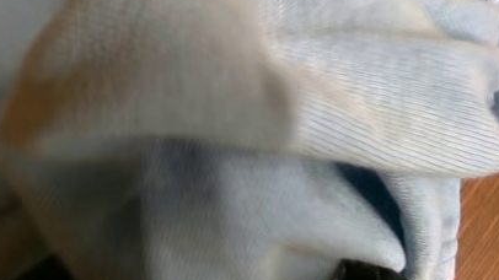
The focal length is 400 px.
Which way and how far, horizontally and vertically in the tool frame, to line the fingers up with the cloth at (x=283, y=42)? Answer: The alignment correction needed for the cloth at (x=283, y=42) in the tool frame is 1.4 cm to the right and 5.2 cm up.
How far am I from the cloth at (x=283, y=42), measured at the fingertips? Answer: The cloth at (x=283, y=42) sits 5.4 cm from the gripper's fingertips.
